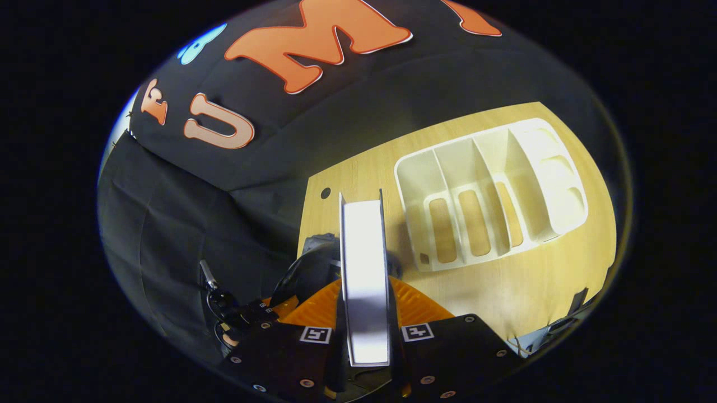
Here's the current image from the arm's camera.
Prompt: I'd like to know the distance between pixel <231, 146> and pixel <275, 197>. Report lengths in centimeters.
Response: 50.2

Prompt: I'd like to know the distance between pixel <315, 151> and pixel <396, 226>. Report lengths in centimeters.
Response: 44.5

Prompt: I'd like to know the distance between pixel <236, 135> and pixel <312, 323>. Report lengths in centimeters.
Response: 70.1

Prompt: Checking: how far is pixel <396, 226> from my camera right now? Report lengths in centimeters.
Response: 50.2

